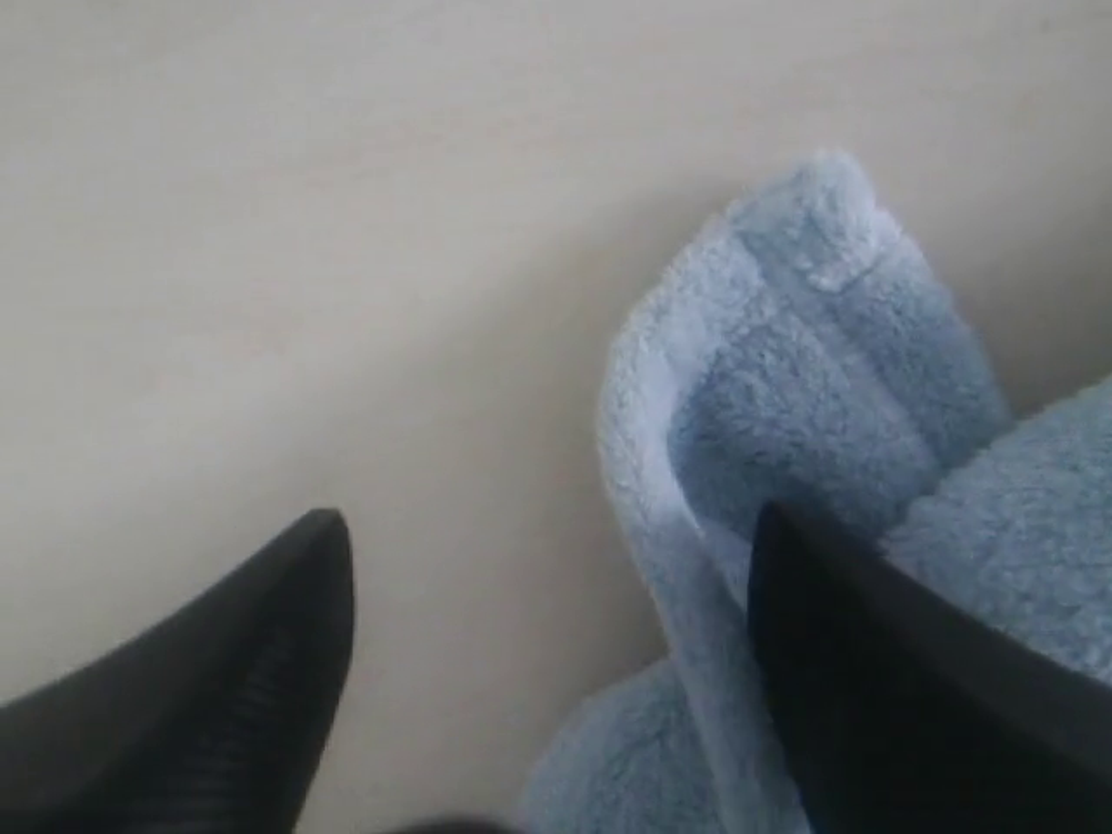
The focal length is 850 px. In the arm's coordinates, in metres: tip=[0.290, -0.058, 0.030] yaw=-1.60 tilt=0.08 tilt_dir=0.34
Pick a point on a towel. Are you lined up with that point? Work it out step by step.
Towel: at (796, 364)
Where the gripper would land: (568, 480)
Gap right in the picture: about 0.036 m
Gap up in the picture: about 0.028 m
Picture right, in the arm's axes = (cos(yaw), sin(yaw)) = (cos(-1.60), sin(-1.60)) = (-0.029, -1.000)
Picture up, in the arm's axes = (-sin(yaw), cos(yaw)) = (1.000, -0.029)
Move = gap right * picture right + gap up * picture up = 0.036 * (-0.029, -1.000) + 0.028 * (1.000, -0.029) = (0.027, -0.037) m
Target = tip + move = (0.290, -0.058) + (0.027, -0.037) = (0.317, -0.095) m
Distance to move = sqrt(0.027^2 + (-0.037)^2) = 0.046 m
Lined up (within 0.02 m)? 0.046 >= 0.02, so no
